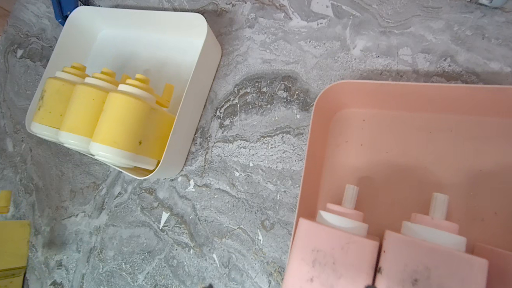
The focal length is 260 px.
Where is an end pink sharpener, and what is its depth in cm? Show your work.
Location: (331, 265)
Endpoints: (289, 256), (373, 273)
Size in pixels = √((373 − 289)² + (273 − 256)²) = 86 px
Actual size ≈ 5.2 cm
Depth = focal length × actual size ÷ size in pixels = 260 × 5.2 ÷ 86 = 15.7 cm
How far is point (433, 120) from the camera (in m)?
0.229
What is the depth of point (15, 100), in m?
0.465
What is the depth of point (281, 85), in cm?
29.0
